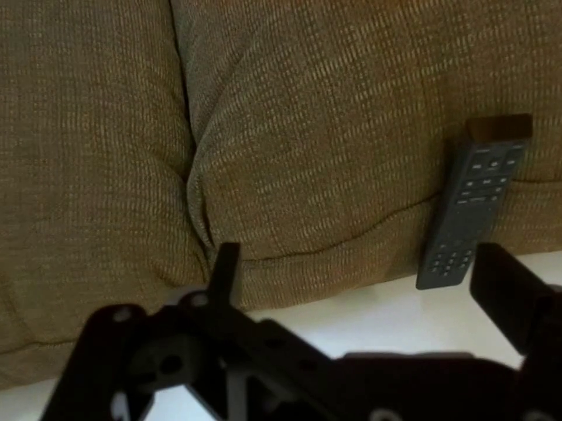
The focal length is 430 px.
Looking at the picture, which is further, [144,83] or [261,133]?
[144,83]

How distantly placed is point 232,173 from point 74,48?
0.18m

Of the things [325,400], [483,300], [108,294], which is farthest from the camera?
[108,294]

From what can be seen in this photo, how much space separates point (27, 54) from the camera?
14.00 inches

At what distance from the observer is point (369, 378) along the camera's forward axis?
82 millimetres

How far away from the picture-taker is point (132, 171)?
0.36 meters

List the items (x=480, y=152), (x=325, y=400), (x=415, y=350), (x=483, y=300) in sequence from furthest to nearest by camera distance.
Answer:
1. (x=415, y=350)
2. (x=480, y=152)
3. (x=483, y=300)
4. (x=325, y=400)

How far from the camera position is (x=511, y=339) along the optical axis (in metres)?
0.13

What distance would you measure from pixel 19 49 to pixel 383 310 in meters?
0.45

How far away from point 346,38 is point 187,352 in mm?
264

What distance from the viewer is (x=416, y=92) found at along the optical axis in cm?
30.5

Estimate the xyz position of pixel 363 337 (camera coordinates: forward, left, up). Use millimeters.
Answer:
(502, -96, -148)

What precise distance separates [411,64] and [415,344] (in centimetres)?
33.4

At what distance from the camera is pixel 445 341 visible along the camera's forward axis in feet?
1.65

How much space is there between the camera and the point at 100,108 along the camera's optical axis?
0.36 metres

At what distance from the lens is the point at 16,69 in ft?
1.16

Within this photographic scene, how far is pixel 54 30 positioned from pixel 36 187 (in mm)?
138

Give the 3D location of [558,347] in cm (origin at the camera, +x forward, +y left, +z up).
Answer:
(9.0, -5.8, -2.9)

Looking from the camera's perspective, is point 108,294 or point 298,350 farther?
point 108,294

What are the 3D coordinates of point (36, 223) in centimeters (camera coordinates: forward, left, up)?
(33.8, 19.4, -1.1)

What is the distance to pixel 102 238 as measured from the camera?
34.0 centimetres

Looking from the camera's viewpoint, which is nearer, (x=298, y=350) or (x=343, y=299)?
(x=298, y=350)

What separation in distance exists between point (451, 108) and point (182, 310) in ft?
0.87
